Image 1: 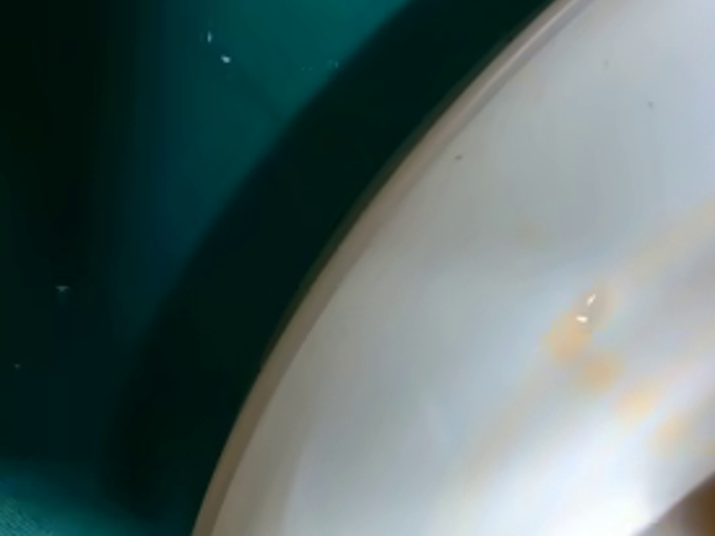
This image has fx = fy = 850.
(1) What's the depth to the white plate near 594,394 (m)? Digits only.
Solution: 0.102
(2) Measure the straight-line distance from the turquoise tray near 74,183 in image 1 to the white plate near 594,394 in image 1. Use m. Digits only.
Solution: 0.063
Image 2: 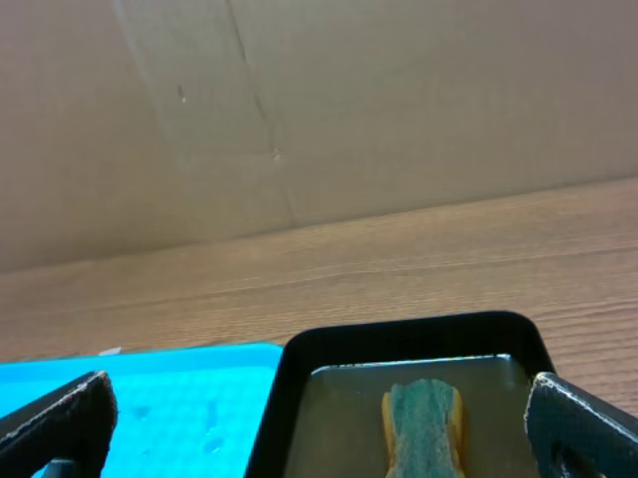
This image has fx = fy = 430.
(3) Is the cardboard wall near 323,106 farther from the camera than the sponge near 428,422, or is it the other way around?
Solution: cardboard wall
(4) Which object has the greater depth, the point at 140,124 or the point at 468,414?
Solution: point at 140,124
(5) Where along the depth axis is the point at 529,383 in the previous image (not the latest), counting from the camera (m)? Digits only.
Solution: 0.100
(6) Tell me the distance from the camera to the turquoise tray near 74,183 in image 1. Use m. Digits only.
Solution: 0.080
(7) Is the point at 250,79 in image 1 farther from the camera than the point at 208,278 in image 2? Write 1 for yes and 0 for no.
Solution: 0
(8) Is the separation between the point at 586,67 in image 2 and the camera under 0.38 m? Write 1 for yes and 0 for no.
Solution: 0
